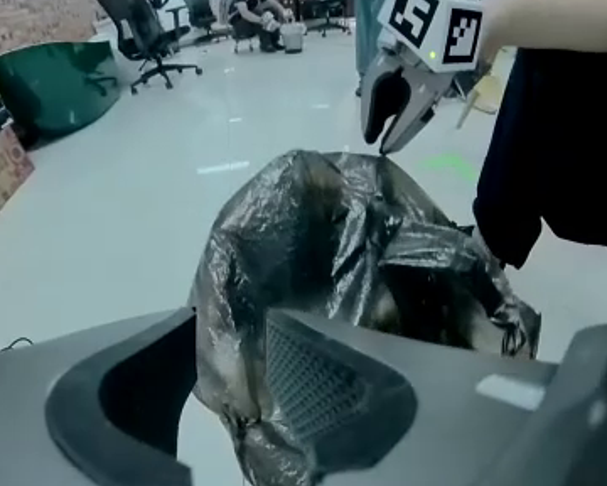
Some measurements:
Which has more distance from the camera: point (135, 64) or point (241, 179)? point (135, 64)
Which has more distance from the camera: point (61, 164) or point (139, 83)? point (139, 83)
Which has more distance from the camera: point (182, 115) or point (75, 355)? point (182, 115)
